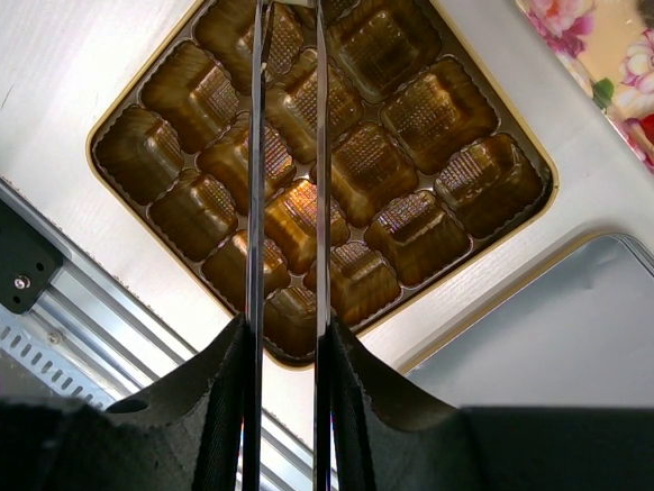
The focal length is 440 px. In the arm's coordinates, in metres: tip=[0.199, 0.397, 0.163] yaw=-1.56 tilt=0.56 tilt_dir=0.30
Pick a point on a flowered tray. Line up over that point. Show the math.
Flowered tray: pixel (600, 38)
Going straight down, the gripper lands at: (331, 223)
Error right in the picture ≈ 0.135 m
Error up in the picture ≈ 0.105 m
Picture right, in the arm's axes = (cos(yaw), sin(yaw)) = (cos(-1.56), sin(-1.56)) = (0.011, -1.000)
Picture up, in the arm's axes = (-sin(yaw), cos(yaw)) = (1.000, 0.011)
Move = error right × picture right + error up × picture up = 0.135 × (0.011, -1.000) + 0.105 × (1.000, 0.011) = (0.106, -0.134) m
Goal = tip + move = (0.199, 0.397) + (0.106, -0.134) = (0.305, 0.263) m
Distance to move = √(0.106² + (-0.134)²) = 0.171 m
Already lined up (within 0.02 m)? 0.171 ≥ 0.02, so no
